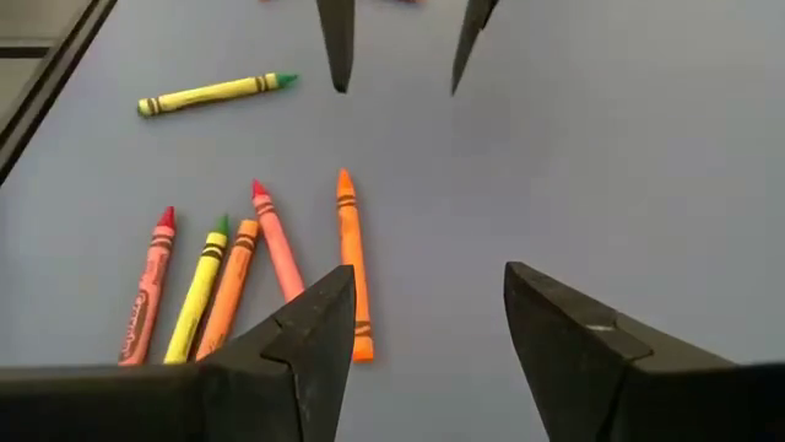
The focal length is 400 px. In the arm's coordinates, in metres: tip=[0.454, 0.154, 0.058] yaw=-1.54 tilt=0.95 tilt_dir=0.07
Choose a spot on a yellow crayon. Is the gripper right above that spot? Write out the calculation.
Yellow crayon: at (225, 91)
Where the gripper would land: (425, 349)
Offset right in the picture ~ -0.112 m
Offset up in the picture ~ 0.145 m
Picture right, in the arm's axes = (cos(yaw), sin(yaw)) = (cos(-1.54), sin(-1.54)) = (0.031, -1.000)
Picture up, in the arm's axes = (-sin(yaw), cos(yaw)) = (1.000, 0.031)
Move = offset right * picture right + offset up * picture up = -0.112 * (0.031, -1.000) + 0.145 * (1.000, 0.031) = (0.142, 0.116) m
Goal = tip + move = (0.454, 0.154) + (0.142, 0.116) = (0.596, 0.270) m
Length of the move = sqrt(0.142**2 + 0.116**2) = 0.183 m
Lined up (within 0.02 m)? 0.183 >= 0.02, so no
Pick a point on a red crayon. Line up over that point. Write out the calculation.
Red crayon: at (160, 251)
Where the gripper would land: (425, 349)
Offset right in the picture ~ -0.115 m
Offset up in the picture ~ 0.040 m
Picture right, in the arm's axes = (cos(yaw), sin(yaw)) = (cos(-1.54), sin(-1.54)) = (0.031, -1.000)
Picture up, in the arm's axes = (-sin(yaw), cos(yaw)) = (1.000, 0.031)
Move = offset right * picture right + offset up * picture up = -0.115 * (0.031, -1.000) + 0.040 * (1.000, 0.031) = (0.036, 0.116) m
Goal = tip + move = (0.454, 0.154) + (0.036, 0.116) = (0.490, 0.270) m
Length of the move = sqrt(0.036**2 + 0.116**2) = 0.121 m
Lined up already (within 0.02 m)? 0.121 >= 0.02, so no
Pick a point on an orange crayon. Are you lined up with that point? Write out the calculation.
Orange crayon: at (347, 198)
Where the gripper would land: (425, 349)
Offset right in the picture ~ -0.035 m
Offset up in the picture ~ 0.068 m
Picture right, in the arm's axes = (cos(yaw), sin(yaw)) = (cos(-1.54), sin(-1.54)) = (0.031, -1.000)
Picture up, in the arm's axes = (-sin(yaw), cos(yaw)) = (1.000, 0.031)
Move = offset right * picture right + offset up * picture up = -0.035 * (0.031, -1.000) + 0.068 * (1.000, 0.031) = (0.067, 0.037) m
Goal = tip + move = (0.454, 0.154) + (0.067, 0.037) = (0.521, 0.191) m
Length of the move = sqrt(0.067**2 + 0.037**2) = 0.077 m
Lined up (within 0.02 m)? 0.077 >= 0.02, so no
